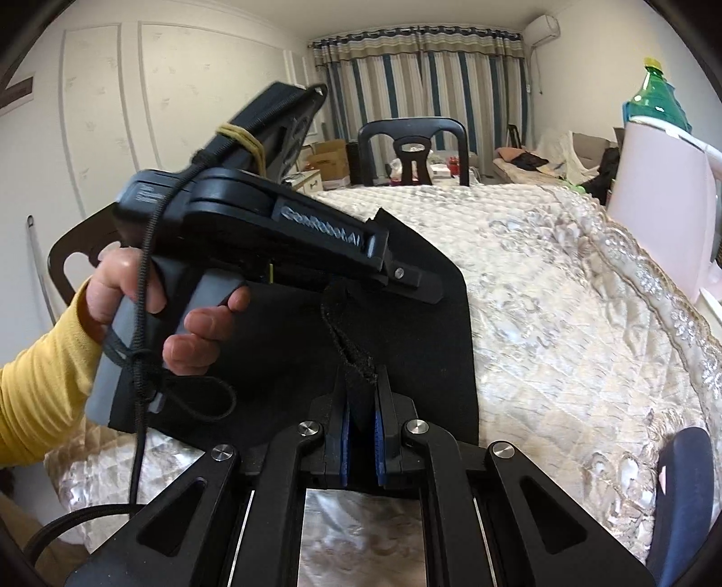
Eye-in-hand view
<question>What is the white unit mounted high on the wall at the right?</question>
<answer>An air conditioner</answer>
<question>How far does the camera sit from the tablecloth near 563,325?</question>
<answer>~8 inches</answer>
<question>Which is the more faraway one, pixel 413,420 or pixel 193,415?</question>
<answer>pixel 193,415</answer>
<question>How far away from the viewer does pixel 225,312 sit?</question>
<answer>~5 inches</answer>
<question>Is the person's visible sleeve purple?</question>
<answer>No, the sleeve is yellow.</answer>
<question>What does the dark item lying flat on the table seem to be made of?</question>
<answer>Black fabric</answer>
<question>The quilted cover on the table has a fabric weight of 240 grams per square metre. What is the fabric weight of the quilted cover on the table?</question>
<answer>Its fabric weight is 240 grams per square metre.</answer>
